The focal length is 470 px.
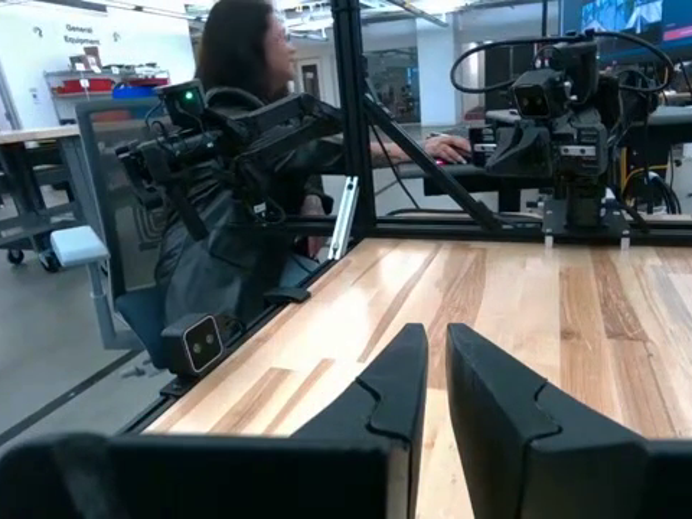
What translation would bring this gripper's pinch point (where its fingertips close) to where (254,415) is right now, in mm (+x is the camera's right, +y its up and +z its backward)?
(-96, -111, -289)

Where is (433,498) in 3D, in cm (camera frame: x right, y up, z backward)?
(5.6, -15.2, -29.3)

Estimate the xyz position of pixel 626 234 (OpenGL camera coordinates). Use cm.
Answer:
(40.8, 3.7, -64.4)

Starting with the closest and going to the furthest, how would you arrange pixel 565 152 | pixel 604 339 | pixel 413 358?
pixel 413 358 → pixel 604 339 → pixel 565 152

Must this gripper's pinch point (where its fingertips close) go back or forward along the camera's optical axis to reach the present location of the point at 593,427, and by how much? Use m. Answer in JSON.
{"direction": "back", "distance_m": 0.050}

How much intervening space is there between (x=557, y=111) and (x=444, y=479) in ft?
1.43

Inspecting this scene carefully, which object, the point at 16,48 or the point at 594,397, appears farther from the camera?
the point at 16,48

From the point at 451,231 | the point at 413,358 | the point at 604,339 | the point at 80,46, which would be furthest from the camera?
the point at 80,46

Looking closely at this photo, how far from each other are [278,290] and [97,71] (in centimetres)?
553.3

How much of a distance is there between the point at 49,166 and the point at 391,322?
3635 mm

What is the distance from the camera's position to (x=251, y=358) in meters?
0.49

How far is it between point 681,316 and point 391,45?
186.48 inches

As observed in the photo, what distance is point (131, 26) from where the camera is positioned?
524.9cm

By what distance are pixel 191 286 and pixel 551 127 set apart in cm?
64.3

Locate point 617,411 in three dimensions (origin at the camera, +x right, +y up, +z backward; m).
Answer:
(0.209, -0.117, -0.340)

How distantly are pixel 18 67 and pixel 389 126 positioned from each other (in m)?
5.39

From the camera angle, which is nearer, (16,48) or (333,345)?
(333,345)

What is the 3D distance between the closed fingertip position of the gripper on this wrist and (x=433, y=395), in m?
0.30

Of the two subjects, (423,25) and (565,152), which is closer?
(565,152)

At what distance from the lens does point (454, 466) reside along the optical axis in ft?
1.03

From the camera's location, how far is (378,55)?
4671 millimetres

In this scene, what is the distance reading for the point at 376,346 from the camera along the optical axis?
0.48 metres

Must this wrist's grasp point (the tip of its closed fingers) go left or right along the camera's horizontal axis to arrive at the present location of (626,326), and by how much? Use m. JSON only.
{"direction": "right", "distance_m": 0.263}

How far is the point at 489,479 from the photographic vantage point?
0.07 metres

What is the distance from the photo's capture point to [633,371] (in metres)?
0.38

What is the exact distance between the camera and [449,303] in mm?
550

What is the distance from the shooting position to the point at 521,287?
1.856 ft
